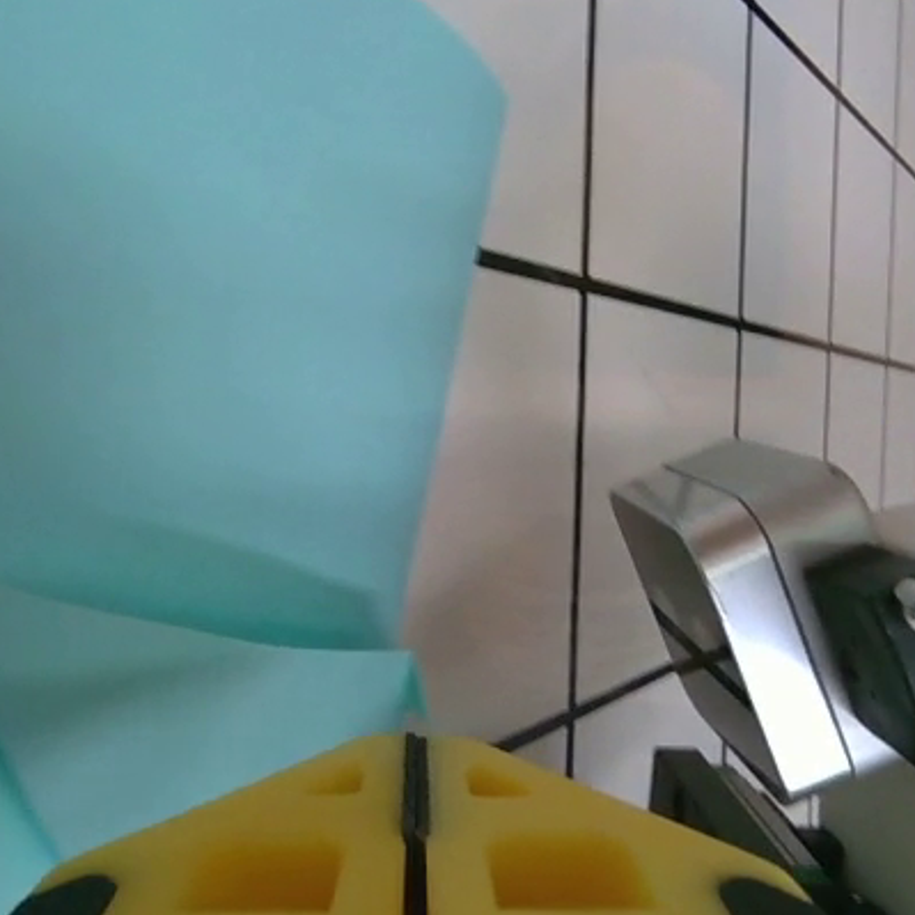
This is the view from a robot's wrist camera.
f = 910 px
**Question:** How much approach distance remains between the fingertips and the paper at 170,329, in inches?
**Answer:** 1.9 in along the approach axis.

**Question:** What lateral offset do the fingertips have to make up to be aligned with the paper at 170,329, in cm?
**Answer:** Best guess: 3.3 cm left.

